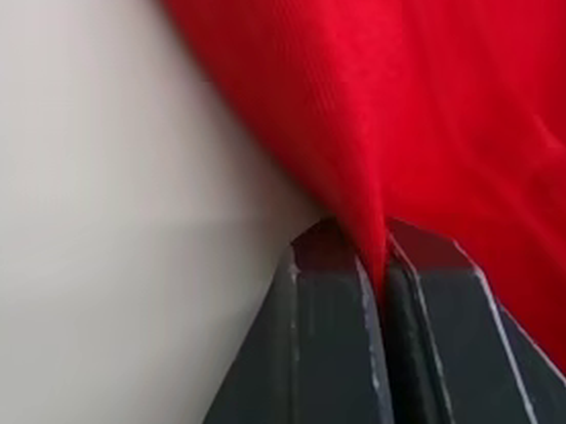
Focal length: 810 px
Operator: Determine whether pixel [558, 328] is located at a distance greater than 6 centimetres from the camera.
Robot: Yep.
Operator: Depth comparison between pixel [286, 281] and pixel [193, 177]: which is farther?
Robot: Pixel [193, 177].
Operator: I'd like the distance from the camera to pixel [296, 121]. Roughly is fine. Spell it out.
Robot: Nine centimetres.
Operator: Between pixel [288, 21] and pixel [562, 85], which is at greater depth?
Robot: Pixel [562, 85].
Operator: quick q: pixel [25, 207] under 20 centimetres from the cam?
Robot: Yep.
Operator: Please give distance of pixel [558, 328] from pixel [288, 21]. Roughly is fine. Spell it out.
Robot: Five centimetres.
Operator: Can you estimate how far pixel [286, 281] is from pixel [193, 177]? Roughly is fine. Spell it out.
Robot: Three centimetres.
